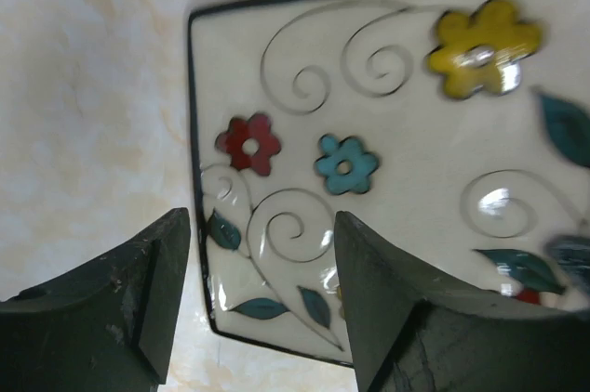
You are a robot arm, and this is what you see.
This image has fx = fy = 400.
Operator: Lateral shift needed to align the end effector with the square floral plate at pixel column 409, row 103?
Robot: right: 7.8 centimetres
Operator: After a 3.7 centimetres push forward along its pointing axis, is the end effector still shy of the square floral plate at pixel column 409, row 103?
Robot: yes
